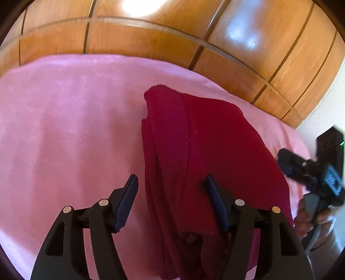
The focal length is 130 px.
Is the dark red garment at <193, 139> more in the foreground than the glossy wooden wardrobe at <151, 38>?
yes
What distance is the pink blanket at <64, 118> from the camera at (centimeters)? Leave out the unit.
14.2
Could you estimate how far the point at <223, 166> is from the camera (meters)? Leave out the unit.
0.136
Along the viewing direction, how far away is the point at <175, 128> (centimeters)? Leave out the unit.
14.8
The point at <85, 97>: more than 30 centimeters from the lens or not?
no
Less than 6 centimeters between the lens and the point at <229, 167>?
no
